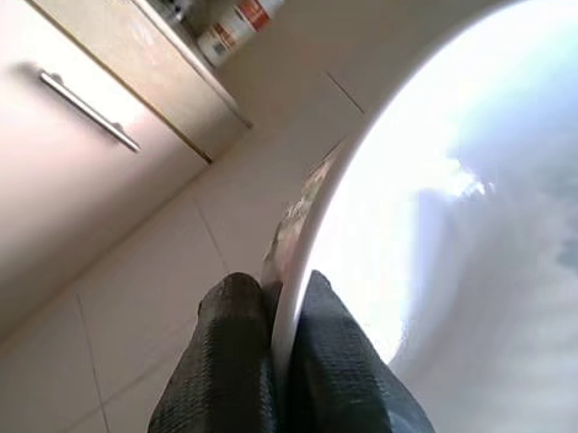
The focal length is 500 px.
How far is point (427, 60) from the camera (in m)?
0.070
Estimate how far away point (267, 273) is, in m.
0.083
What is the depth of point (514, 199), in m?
0.137
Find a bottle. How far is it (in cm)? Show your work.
Location: (242, 20)
Edges: (229, 9), (252, 35)
Span in pixels = sqrt((252 - 229)^2 + (35 - 9)^2) = 35 px
True span: about 5.0 cm
Depth = focal length * true span / span in pixels = 500 * 5.0 / 35 = 71.4 cm
